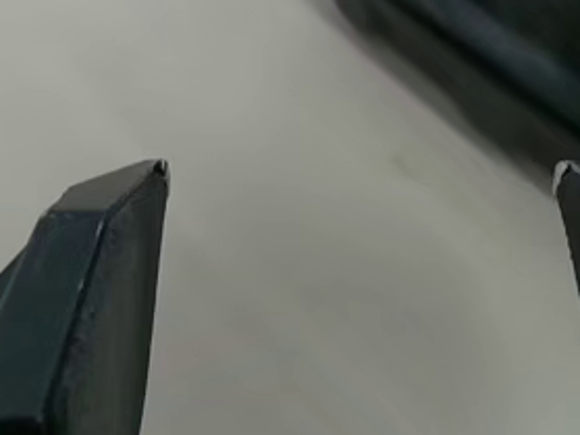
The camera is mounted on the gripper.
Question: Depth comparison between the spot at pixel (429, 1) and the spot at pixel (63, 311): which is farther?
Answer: The spot at pixel (429, 1)

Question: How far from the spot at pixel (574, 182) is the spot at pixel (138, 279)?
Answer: 2.2 inches

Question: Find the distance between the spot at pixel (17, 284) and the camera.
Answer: 2.7 inches

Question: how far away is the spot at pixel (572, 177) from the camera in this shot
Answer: 4.1 inches

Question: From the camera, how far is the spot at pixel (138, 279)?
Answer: 3.4 inches

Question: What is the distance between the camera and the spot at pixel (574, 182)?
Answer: 4.1 inches

